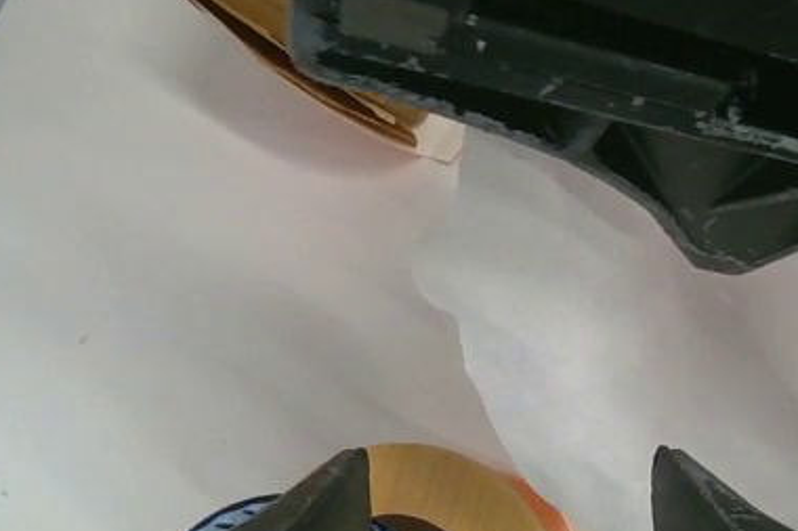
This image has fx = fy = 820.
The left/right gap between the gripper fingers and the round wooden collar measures 1.1 inches to the left.
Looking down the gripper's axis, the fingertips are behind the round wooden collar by 2.9 inches.
